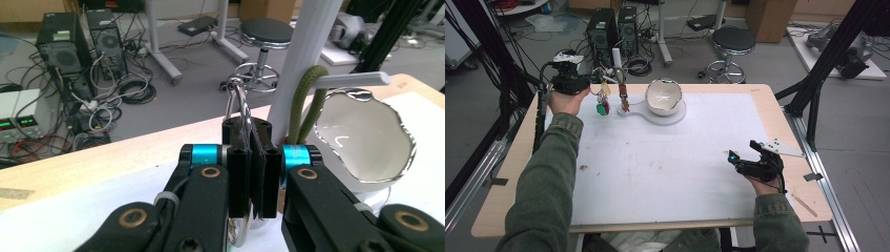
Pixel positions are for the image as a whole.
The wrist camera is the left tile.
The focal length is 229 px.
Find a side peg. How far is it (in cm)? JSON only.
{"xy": [350, 79], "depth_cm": 12.2}
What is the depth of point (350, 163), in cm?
32.7
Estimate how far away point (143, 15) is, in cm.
227.0
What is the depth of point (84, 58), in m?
1.269
